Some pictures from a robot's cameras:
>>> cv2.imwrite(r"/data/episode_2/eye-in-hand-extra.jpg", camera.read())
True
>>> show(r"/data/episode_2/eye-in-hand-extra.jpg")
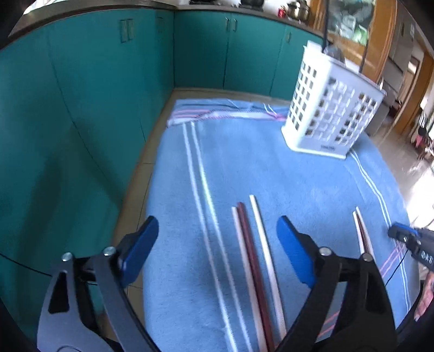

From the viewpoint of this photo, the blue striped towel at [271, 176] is 204 mm away.
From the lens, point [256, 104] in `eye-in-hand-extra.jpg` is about 312 mm away.
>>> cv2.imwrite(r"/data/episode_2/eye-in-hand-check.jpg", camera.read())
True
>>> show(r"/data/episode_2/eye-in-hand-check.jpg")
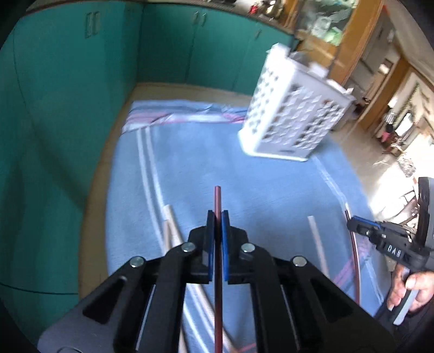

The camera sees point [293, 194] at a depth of 240 mm.
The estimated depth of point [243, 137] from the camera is 286 mm.
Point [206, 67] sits 1190 mm from the camera.
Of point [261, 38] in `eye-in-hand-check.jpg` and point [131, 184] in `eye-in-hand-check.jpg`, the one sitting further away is point [261, 38] in `eye-in-hand-check.jpg`.
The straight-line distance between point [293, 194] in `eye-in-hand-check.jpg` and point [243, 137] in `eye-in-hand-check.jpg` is 129 mm.
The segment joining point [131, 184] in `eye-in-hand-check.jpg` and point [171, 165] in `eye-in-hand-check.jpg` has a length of 59 mm.
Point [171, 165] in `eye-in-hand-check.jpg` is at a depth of 215 mm.
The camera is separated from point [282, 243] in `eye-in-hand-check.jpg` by 188 mm.
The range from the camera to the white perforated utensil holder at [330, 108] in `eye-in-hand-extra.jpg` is 195 mm.
